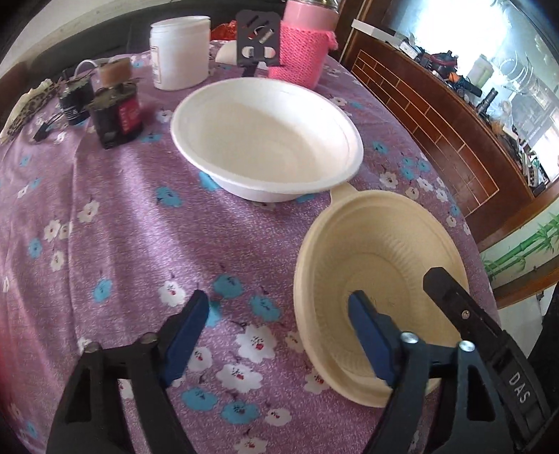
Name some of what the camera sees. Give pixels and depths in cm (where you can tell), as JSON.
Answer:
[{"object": "cream ribbed pulp bowl", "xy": [386, 250], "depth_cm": 16.8}, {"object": "pink knitted sleeve", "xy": [304, 44]}, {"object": "larger white round bowl", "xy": [268, 143], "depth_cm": 20.5}, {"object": "purple flowered tablecloth", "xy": [136, 214], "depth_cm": 14.6}]

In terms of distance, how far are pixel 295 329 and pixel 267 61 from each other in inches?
11.22

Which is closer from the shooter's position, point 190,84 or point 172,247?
point 172,247

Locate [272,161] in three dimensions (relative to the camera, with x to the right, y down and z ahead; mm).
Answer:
(-6, -61, 199)

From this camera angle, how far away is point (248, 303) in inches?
5.26

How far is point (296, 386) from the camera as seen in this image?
11.4 centimetres

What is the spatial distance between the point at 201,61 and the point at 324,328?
34.3cm

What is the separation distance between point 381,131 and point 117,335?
37.0 cm

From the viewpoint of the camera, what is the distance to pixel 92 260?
122mm

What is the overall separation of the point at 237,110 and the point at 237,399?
0.769ft

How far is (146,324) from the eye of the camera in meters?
0.11

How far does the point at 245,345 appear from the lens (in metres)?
0.12

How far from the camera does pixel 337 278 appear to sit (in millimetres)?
154

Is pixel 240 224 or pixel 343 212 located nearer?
pixel 343 212

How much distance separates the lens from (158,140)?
183mm

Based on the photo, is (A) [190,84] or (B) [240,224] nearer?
(B) [240,224]

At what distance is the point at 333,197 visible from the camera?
13.5 centimetres

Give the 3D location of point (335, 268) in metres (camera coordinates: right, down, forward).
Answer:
(0.041, 0.030, 0.155)
